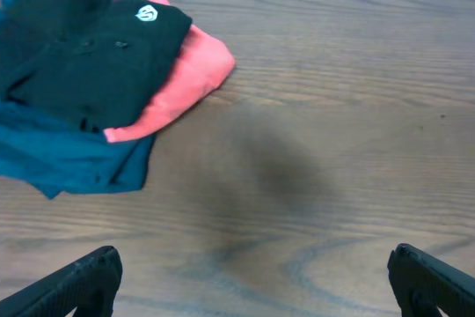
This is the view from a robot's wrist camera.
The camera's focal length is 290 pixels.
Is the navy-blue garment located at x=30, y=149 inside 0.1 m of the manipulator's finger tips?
nope
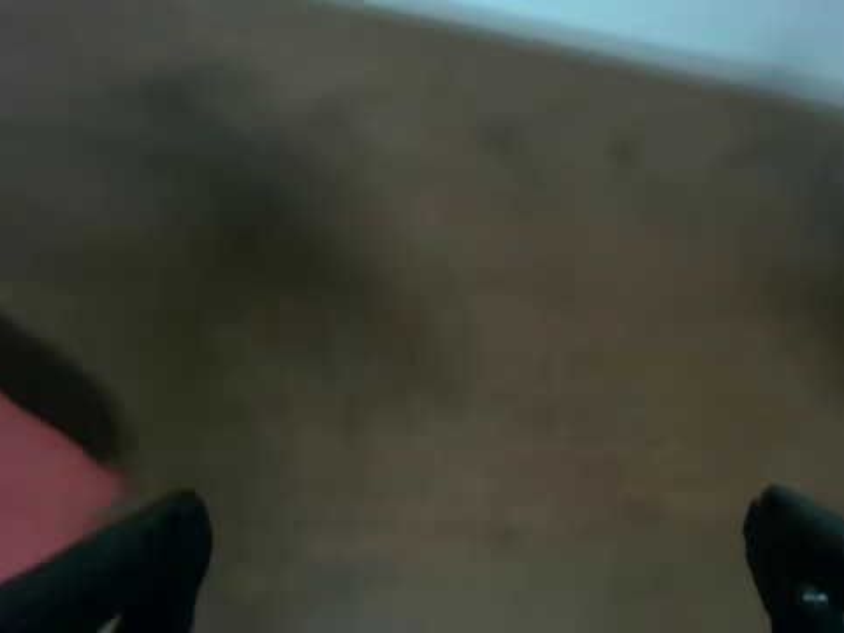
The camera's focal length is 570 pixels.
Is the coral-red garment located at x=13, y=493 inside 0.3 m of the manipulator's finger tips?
yep
